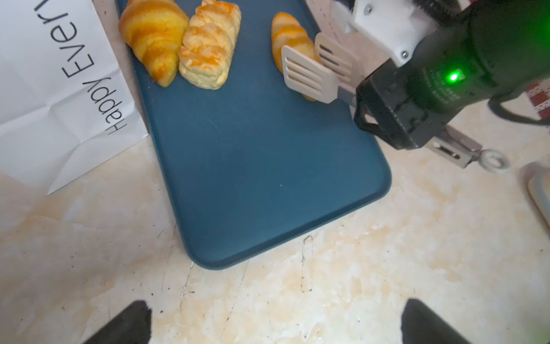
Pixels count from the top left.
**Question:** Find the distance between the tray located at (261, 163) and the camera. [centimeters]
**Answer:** The range from the camera to the tray located at (261, 163) is 31.7 cm.

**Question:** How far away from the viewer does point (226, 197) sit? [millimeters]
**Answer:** Measured from the camera, point (226, 197) is 297 mm away.

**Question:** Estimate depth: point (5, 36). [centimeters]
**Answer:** Looking through the camera, point (5, 36) is about 14.0 cm away.

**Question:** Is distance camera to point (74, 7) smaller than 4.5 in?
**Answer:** Nope.

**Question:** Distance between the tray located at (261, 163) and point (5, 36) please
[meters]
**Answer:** The straight-line distance between the tray located at (261, 163) and point (5, 36) is 0.227 m.

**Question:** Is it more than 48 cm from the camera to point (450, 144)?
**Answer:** Nope.

